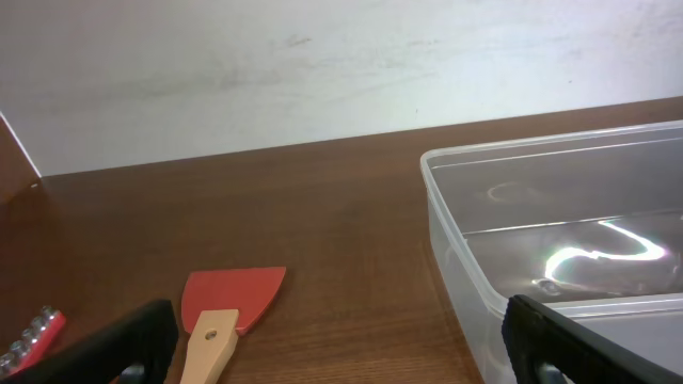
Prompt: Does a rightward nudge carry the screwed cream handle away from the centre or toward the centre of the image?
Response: toward the centre

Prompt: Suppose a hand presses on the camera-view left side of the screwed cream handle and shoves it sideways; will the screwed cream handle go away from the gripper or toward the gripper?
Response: toward the gripper

